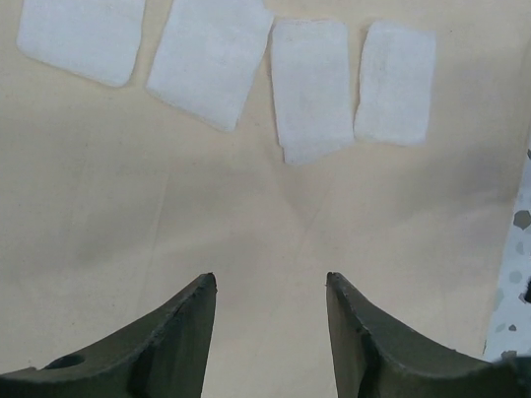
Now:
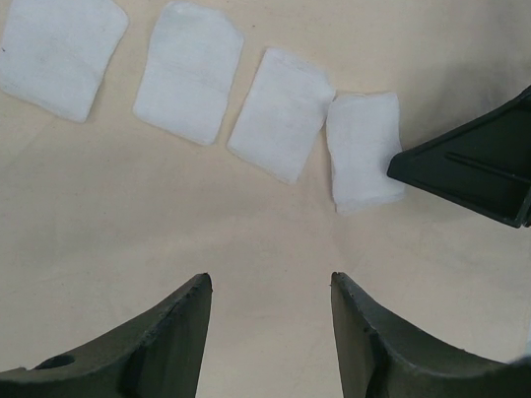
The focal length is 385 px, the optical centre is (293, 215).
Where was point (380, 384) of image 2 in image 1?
on the gripper
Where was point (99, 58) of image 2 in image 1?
out of view
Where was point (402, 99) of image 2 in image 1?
[353, 27]
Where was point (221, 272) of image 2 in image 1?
[155, 239]
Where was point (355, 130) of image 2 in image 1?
[300, 65]
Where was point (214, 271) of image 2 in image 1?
[147, 239]
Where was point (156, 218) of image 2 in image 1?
[67, 180]
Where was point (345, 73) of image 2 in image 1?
out of view
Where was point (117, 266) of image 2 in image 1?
[25, 241]
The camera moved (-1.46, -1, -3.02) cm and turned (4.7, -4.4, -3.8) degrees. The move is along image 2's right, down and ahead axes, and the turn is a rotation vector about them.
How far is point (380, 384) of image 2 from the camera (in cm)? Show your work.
Same point in image 1: it moves with the camera, so can't triangulate
Depth by eye: about 7.4 cm
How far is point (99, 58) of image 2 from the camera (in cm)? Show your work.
Same point in image 1: out of view, so can't triangulate
Depth by eye: about 20.2 cm
